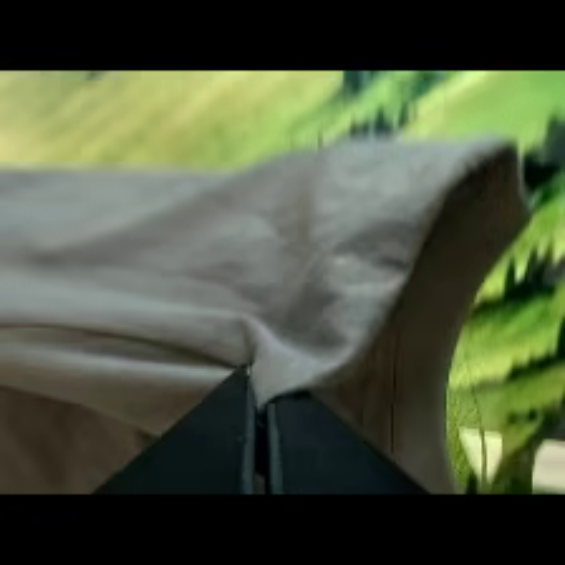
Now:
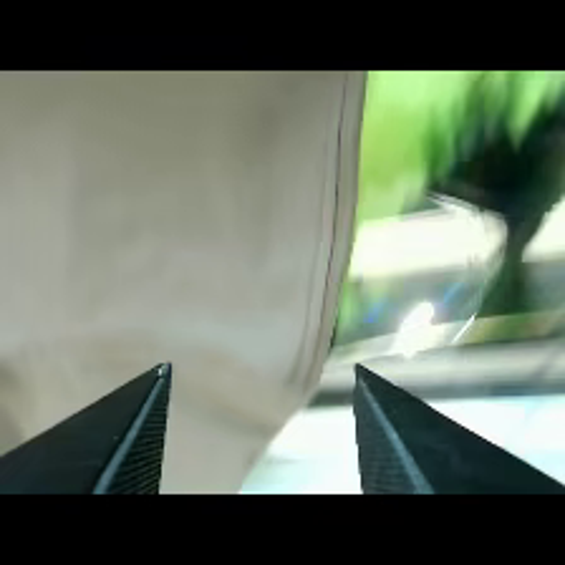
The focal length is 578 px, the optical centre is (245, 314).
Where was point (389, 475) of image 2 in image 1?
on the gripper
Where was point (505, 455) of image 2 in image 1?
on the gripper
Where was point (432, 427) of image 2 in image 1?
on the gripper
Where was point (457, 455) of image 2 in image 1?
on the gripper
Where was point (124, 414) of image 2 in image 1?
on the gripper
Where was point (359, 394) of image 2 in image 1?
on the gripper
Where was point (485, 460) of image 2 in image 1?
on the gripper
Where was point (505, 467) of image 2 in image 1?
on the gripper
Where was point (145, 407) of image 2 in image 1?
on the gripper
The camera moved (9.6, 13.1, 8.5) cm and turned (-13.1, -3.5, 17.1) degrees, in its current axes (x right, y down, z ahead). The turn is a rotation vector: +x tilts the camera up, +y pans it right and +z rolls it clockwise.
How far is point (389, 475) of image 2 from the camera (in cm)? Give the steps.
In image 1: it moves with the camera, so can't triangulate
Estimated depth ≈ 13.4 cm
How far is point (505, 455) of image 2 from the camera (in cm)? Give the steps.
In image 1: it moves with the camera, so can't triangulate
Estimated depth ≈ 11.2 cm
